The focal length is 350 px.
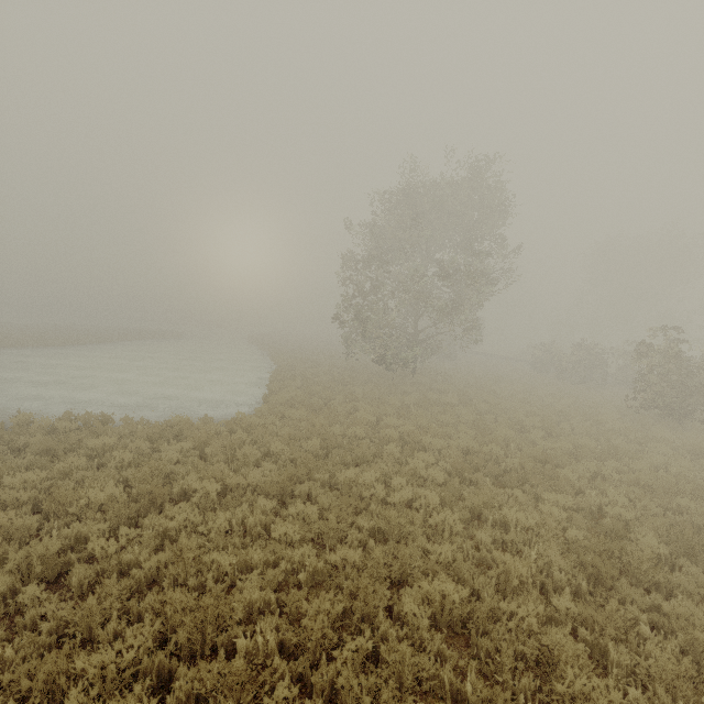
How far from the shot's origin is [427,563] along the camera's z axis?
6.13 m

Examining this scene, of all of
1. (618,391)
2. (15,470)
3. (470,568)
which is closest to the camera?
(470,568)

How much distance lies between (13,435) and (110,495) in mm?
5424

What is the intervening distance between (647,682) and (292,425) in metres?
10.4

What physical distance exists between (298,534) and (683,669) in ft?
17.7

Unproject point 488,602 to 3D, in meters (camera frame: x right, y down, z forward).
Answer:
(1.87, 3.42, 4.81)

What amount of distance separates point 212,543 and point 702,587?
840 cm

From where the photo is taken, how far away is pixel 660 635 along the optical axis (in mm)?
5113

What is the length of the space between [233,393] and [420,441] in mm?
11571

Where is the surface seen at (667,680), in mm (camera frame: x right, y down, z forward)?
(3669, 3822, 4098)

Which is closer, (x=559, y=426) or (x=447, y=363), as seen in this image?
(x=559, y=426)

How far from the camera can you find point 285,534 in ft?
21.7

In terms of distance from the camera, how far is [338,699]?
3959 millimetres

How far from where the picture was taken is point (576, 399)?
66.4ft

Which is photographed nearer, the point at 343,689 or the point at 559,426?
the point at 343,689

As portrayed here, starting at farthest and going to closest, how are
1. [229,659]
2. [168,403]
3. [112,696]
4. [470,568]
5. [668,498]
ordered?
[168,403] → [668,498] → [470,568] → [229,659] → [112,696]

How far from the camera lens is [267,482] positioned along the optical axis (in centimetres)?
811

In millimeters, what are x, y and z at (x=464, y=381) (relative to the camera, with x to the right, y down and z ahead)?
(8038, 2078, 25094)

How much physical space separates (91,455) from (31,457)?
1.24m

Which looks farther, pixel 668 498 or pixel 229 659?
pixel 668 498

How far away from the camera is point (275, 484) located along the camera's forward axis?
8.19 metres
